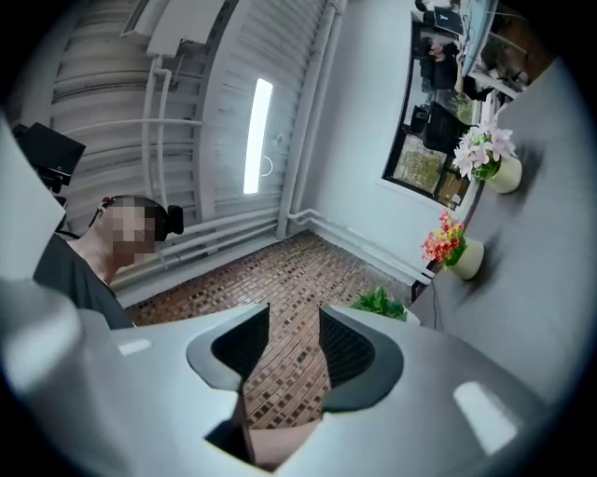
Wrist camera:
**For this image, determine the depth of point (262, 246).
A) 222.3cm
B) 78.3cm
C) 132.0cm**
A) 222.3cm

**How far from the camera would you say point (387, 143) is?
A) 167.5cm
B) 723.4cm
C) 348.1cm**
A) 167.5cm

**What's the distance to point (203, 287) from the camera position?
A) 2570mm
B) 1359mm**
B) 1359mm

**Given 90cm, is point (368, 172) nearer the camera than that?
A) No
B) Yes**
A) No

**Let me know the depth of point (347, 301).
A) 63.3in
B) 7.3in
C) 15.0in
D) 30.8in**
A) 63.3in

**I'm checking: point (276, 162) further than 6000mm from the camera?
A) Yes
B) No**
B) No

